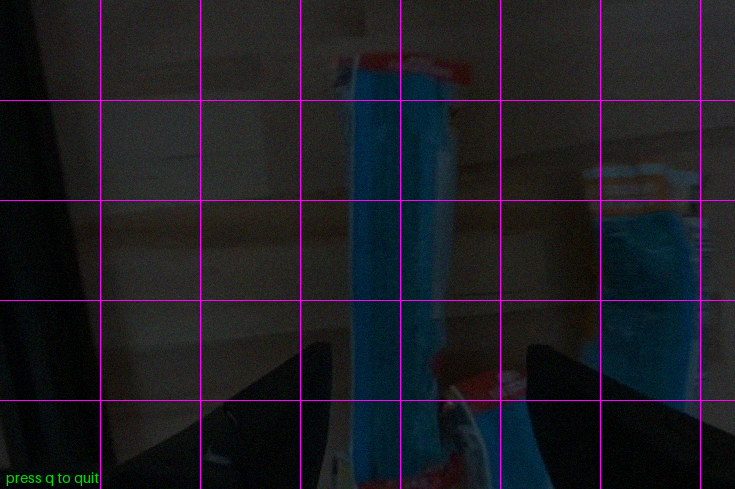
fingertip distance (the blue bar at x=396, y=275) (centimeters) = 2.9
